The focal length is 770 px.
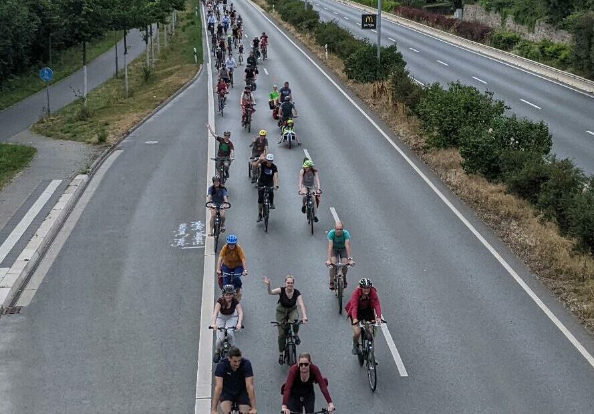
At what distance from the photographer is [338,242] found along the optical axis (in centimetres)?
1403

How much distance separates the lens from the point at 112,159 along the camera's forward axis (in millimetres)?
24797

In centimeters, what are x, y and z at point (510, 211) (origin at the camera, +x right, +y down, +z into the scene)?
(504, 10, 1825)

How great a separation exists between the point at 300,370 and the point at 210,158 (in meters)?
15.6

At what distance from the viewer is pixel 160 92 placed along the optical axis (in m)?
38.3

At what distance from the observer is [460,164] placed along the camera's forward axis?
2228cm

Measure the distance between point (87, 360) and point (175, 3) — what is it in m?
41.0

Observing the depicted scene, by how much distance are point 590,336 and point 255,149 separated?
432 inches

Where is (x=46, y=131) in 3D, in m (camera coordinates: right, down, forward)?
(-9.75, -2.92, 30.12)

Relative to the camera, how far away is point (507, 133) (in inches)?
821

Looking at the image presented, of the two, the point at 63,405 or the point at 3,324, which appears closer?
the point at 63,405

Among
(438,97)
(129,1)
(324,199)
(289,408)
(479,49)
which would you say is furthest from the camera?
(479,49)

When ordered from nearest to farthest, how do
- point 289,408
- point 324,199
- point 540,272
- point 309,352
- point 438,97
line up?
point 289,408 → point 309,352 → point 540,272 → point 324,199 → point 438,97

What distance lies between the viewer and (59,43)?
54344mm

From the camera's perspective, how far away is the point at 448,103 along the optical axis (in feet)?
79.5

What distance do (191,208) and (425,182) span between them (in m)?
6.65

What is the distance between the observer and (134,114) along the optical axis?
107 ft

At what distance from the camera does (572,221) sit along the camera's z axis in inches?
619

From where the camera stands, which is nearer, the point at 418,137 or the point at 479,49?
the point at 418,137

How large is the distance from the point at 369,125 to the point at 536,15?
32484 millimetres

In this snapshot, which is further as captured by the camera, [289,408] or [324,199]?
[324,199]

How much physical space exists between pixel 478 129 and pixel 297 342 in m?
12.6

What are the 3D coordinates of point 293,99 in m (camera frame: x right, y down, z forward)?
(-0.15, -4.86, 35.06)
